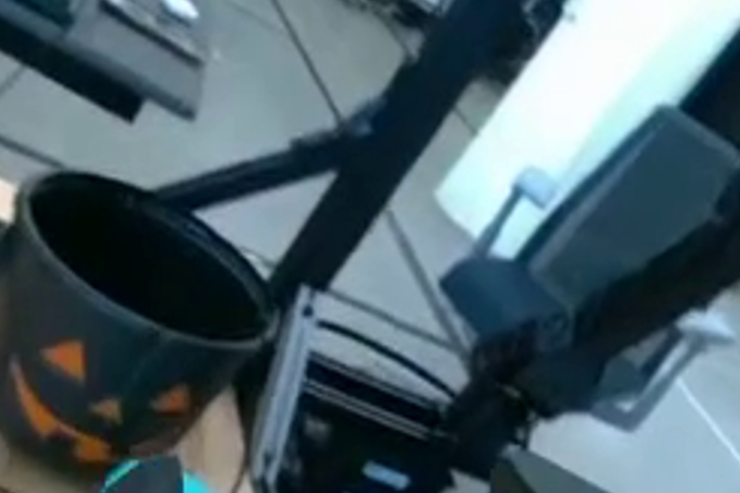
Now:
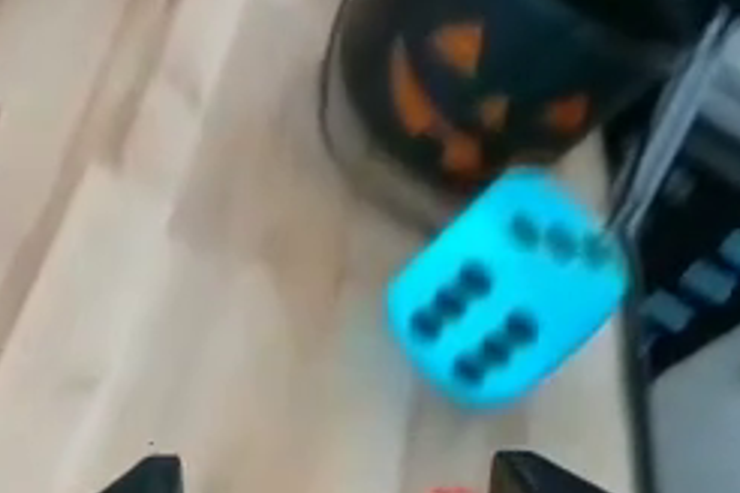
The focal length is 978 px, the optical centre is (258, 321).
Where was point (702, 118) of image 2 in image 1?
[318, 367]
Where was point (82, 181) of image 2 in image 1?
out of view
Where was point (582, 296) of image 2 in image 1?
out of view
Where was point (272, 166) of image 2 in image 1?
out of view
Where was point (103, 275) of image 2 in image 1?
out of view
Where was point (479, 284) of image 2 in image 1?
out of view
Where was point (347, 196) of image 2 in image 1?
out of view
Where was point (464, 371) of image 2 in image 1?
out of view
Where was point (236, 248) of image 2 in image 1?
out of view
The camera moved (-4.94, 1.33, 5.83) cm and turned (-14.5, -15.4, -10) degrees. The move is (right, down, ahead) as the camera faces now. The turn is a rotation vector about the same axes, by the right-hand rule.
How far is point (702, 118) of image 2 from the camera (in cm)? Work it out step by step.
In image 1: (318, 367)
Lens distortion: small
With the camera's turn undone = (318, 367) rotated by (14.5, 15.4, 10) degrees = (610, 147)
Parallax in x = 610 - 702 = -92 px
Pixels from centre = 610 - 258 = 352 px
Depth = (focal length × move right - pixels from centre × move ahead) / parallax = (978 × (-4.94) - 352 × 5.83) / (-92) = (-4831.32 - 2052.16) / (-92) = -6883.48 / (-92) = 74.8 cm
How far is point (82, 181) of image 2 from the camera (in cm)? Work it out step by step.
In image 1: out of view, so can't triangulate
Depth ≈ 43.3 cm
